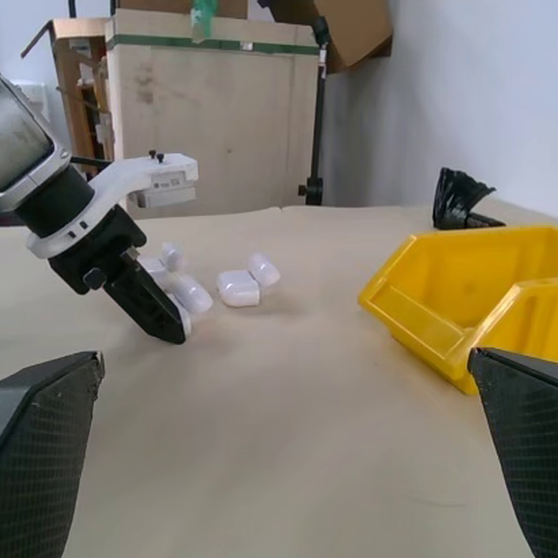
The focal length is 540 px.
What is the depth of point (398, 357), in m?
0.394
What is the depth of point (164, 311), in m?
0.377
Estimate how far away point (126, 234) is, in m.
0.352
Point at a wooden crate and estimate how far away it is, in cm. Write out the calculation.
Pixel: (215, 116)
Edge pixels: (110, 112), (314, 112)
Size in the image = 314 - 110 = 204 px
Physical size: about 39.7 cm
Depth = focal length * physical size / size in the image = 540 * 39.7 / 204 = 105.1 cm
